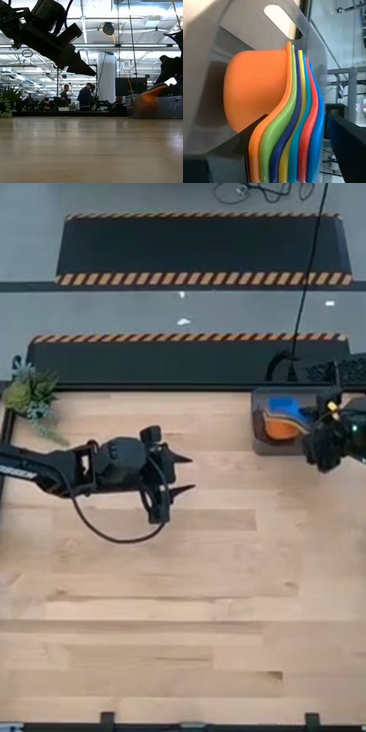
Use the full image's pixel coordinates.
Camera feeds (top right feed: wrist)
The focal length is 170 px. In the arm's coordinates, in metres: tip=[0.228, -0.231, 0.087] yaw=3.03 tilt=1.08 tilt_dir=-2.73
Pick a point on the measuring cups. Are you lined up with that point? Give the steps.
Measuring cups: at (257, 82)
Going straight down, the gripper lands at: (210, 116)
Error right in the picture ≈ -0.008 m (measured in the arm's xy plane; from this camera angle, the point appears right of the landing spot)
Error up in the picture ≈ 0.027 m
Picture right, in the arm's axes = (cos(yaw), sin(yaw)) = (cos(3.03), sin(3.03)) = (-0.994, 0.111)
Picture up, in the arm's axes = (-sin(yaw), cos(yaw)) = (-0.111, -0.994)
Move = error right × picture right + error up × picture up = -0.008 × (-0.994, 0.111) + 0.027 × (-0.111, -0.994) = (0.005, -0.028) m
New position = tip + move = (0.228, -0.231) + (0.005, -0.028) = (0.233, -0.259) m
Distance to move = √(0.005² + (-0.028)²) = 0.028 m
Lined up (within 0.02 m)? 0.028 ≥ 0.02, so no
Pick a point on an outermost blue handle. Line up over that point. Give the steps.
Outermost blue handle: at (320, 127)
Going straight down, the gripper lands at: (210, 116)
Error right in the picture ≈ -0.014 m (measured in the arm's xy plane; from this camera angle, the point appears right of the landing spot)
Error up in the picture ≈ -0.003 m
Picture right, in the arm's axes = (cos(yaw), sin(yaw)) = (cos(3.03), sin(3.03)) = (-0.994, 0.111)
Picture up, in the arm's axes = (-sin(yaw), cos(yaw)) = (-0.111, -0.994)
Move = error right × picture right + error up × picture up = -0.014 × (-0.994, 0.111) + (-0.003) × (-0.111, -0.994) = (0.014, 0.001) m
New position = tip + move = (0.228, -0.231) + (0.014, 0.001) = (0.242, -0.230) m
Distance to move = √(0.014² + 0.001²) = 0.014 m
Already lined up (within 0.02 m)? 0.014 < 0.02, so yes
